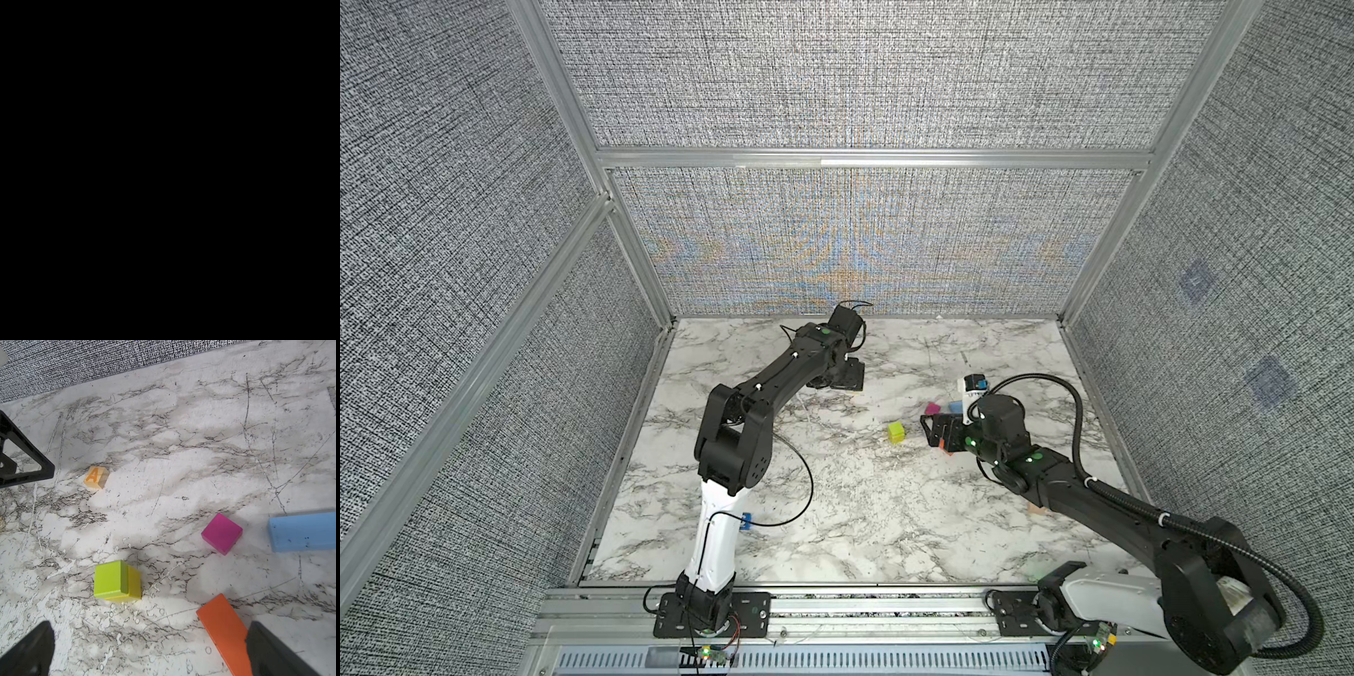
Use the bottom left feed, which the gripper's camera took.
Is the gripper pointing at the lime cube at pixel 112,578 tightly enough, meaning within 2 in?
No.
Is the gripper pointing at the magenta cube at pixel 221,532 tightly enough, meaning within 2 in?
No.
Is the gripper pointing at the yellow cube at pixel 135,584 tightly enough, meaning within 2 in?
No.
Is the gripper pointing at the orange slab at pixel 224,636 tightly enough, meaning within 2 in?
No.
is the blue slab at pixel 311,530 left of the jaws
No.
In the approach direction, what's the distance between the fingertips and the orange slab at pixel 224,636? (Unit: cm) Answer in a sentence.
Looking down the gripper's axis, the fingertips are behind the orange slab at pixel 224,636 by 5 cm.
